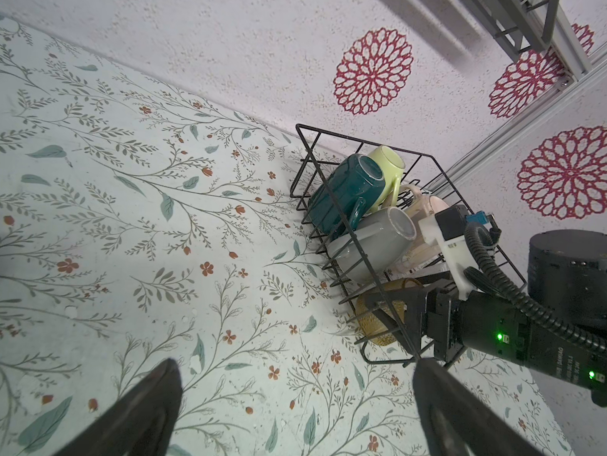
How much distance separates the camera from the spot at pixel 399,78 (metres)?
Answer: 0.571 m
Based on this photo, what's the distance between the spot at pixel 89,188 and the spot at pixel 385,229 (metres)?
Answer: 0.357 m
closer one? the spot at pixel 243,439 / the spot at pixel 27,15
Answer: the spot at pixel 243,439
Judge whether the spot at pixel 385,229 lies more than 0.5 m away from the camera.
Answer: no
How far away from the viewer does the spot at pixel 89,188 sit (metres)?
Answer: 0.288 m
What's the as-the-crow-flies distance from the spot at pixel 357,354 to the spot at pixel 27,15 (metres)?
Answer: 0.663 m
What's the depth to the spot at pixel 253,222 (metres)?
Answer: 0.388 m
